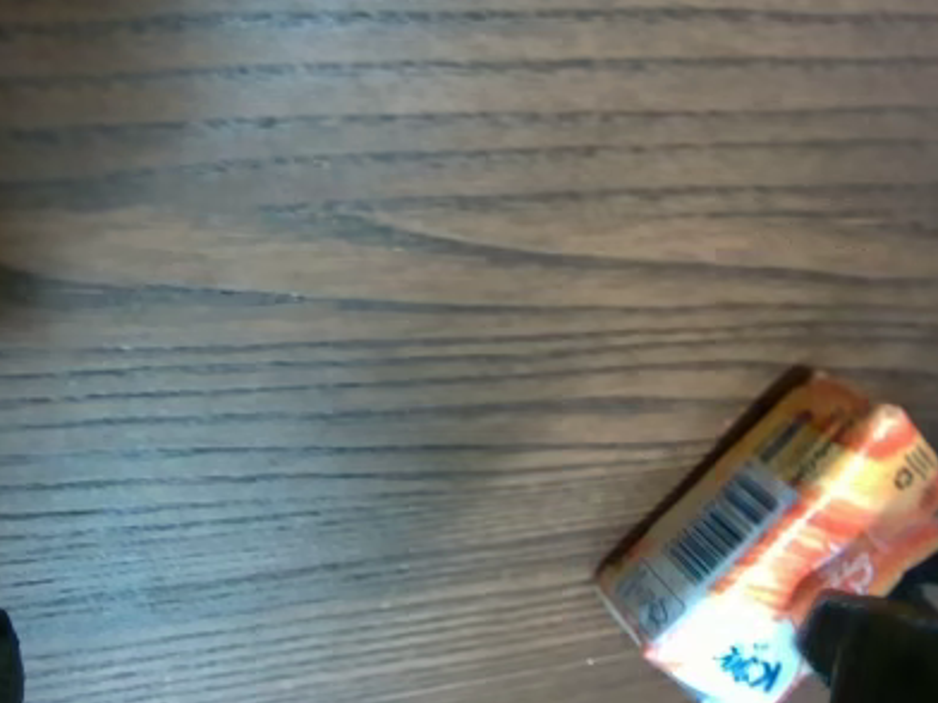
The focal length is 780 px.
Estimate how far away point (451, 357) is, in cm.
14.8
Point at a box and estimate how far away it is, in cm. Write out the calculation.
Location: (821, 505)
Opposite edges: (652, 664), (911, 423)
Size in pixels = √((911 − 652)² + (664 − 423)²) = 354 px
True size ≈ 7.6 cm
Distance = focal length × true size ÷ size in pixels = 780 × 7.6 ÷ 354 = 16.7 cm
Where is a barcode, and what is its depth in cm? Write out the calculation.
Location: (752, 498)
Opposite edges: (681, 570), (774, 477)
Size in pixels = √((774 − 681)² + (570 − 477)²) = 132 px
True size ≈ 2.9 cm
Distance = focal length × true size ÷ size in pixels = 780 × 2.9 ÷ 132 = 17.1 cm
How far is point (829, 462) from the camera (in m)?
0.165
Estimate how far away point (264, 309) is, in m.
0.132
